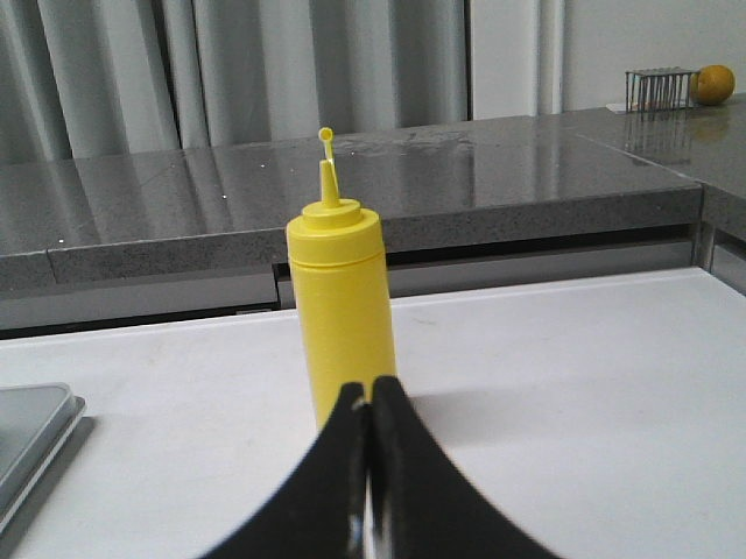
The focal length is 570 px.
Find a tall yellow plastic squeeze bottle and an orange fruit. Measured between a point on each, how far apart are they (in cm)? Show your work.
Tall yellow plastic squeeze bottle: pixel (335, 239), depth ≈ 33.3 cm
Orange fruit: pixel (716, 82), depth ≈ 95.0 cm
Difference in the image plane ≈ 65.2 cm
Depth difference = 95.0 − 33.3 = 61.7 cm
Total distance = √(difference in the image plane² + depth difference²) = √(65.2² + 61.7²) = 89.8 cm
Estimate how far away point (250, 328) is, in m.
0.583
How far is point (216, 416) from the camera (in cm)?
44.6
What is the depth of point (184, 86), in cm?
113.5
